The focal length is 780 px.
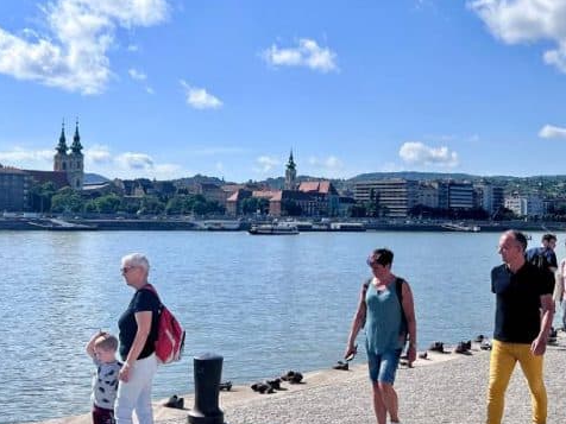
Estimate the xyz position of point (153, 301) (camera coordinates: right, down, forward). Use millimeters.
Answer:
(-1049, 728, 6491)

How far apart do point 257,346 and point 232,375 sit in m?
4.51

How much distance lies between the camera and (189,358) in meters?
18.7

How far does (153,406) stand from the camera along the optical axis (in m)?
9.45

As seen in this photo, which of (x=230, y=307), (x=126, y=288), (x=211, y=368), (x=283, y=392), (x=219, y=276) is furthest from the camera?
(x=219, y=276)

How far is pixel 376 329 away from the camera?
7.29 m

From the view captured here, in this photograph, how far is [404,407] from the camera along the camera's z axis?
9280mm

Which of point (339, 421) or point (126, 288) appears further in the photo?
point (126, 288)

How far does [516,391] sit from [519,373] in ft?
4.50

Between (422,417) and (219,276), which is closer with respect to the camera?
(422,417)

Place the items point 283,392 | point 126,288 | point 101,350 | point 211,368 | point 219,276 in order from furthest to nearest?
point 219,276 → point 126,288 → point 283,392 → point 211,368 → point 101,350

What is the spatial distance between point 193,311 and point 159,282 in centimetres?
1551

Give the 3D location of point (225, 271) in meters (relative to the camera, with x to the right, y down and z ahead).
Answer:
(-4.00, 4.15, 55.12)

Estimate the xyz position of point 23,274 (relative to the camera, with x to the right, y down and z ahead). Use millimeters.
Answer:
(-16173, 3929, 50167)

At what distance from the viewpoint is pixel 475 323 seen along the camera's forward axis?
2618 centimetres

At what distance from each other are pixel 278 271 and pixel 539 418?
4917 cm

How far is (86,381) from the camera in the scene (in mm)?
16215

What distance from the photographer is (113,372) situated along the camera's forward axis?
6928 millimetres

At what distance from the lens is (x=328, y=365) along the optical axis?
17.9m

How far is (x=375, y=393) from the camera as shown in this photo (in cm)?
748

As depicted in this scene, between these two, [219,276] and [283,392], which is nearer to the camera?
[283,392]

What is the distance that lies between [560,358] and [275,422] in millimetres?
6220

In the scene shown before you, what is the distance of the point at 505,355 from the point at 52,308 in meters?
27.3
